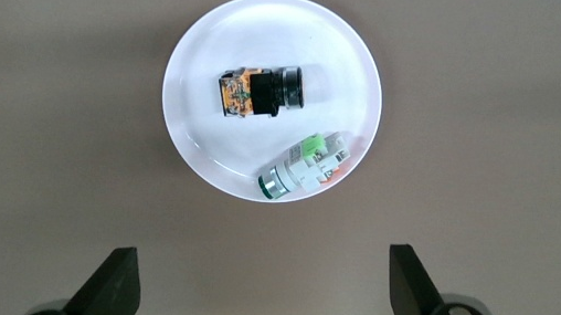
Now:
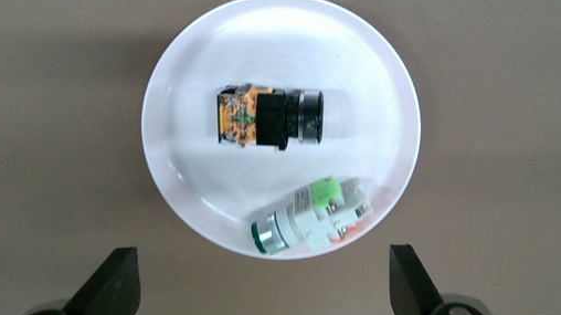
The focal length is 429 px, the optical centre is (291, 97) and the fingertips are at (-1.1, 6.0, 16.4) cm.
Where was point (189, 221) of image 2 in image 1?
[208, 180]
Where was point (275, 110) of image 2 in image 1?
[265, 86]
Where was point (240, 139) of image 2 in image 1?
[240, 112]
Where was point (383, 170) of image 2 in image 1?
[357, 124]
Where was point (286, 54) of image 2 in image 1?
[270, 41]
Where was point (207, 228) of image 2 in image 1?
[223, 184]
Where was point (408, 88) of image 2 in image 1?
[367, 58]
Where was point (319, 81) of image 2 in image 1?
[298, 59]
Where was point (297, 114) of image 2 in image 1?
[282, 87]
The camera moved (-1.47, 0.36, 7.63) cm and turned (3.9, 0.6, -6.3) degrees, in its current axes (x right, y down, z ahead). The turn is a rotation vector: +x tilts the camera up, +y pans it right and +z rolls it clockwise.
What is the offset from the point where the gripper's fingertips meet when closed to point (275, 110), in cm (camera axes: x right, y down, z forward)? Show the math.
Match in image 1: (265, 86)
Lens distortion: small
Without the rotation = (265, 86) rotated by (-3.9, -0.6, 6.3) degrees = (260, 112)
Disparity in x = 260 - 275 = -15 px
Pixels from centre = 260 - 291 = -31 px
Depth = (focal length * move right - pixels from centre * move ahead) / disparity = (429 * (-1.47) - (-31) * 7.63) / (-15) = (-630.63 - (-236.53)) / (-15) = -394.1 / (-15) = 26.3 cm
Right of the camera = (x - centre x) * depth / focal length = (275 - 291) * 26.3 / 429 = -1.0 cm
Down from the camera = (y - centre y) * depth / focal length = (110 - 97) * 26.3 / 429 = 0.8 cm
From the fingertips = (right, down, depth) - fingertips = (-1.0, 0.8, 26.3) - (-1.1, 6.0, 16.4) = (0.1, -5.2, 9.9) cm
Is that point where the fingertips would close? no
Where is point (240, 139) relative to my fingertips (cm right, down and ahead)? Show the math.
Match in image 1: (240, 112)
Lens distortion: small
Without the rotation = (240, 112) rotated by (-3.9, -0.6, 6.3) degrees = (232, 135)
Disparity in x = 232 - 240 = -8 px, too small to triangulate
Depth by eye ~ 27.0 cm
Right of the camera = (x - centre x) * depth / focal length = (240 - 291) * 27.0 / 429 = -3.2 cm
Down from the camera = (y - centre y) * depth / focal length = (139 - 97) * 27.0 / 429 = 2.6 cm
From the fingertips = (right, down, depth) - fingertips = (-3.2, 2.6, 27.0) - (-1.1, 6.0, 16.4) = (-2.1, -3.4, 10.6) cm
Is that point where the fingertips would close? no
